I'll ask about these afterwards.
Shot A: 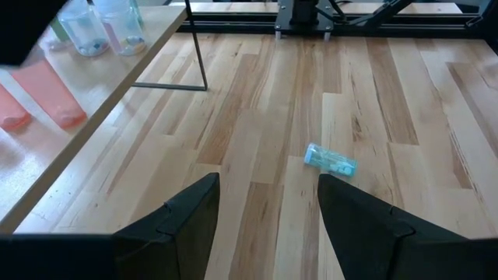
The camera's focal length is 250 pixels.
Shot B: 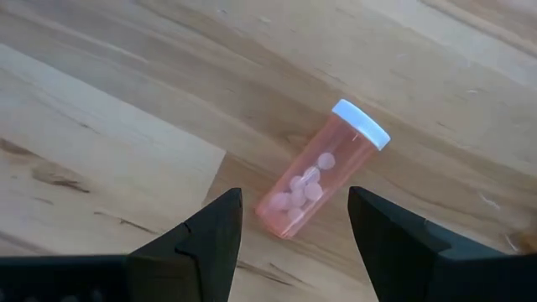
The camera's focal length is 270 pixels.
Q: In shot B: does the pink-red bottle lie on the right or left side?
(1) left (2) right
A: (2) right
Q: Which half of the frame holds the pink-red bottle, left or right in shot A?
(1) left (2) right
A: (1) left
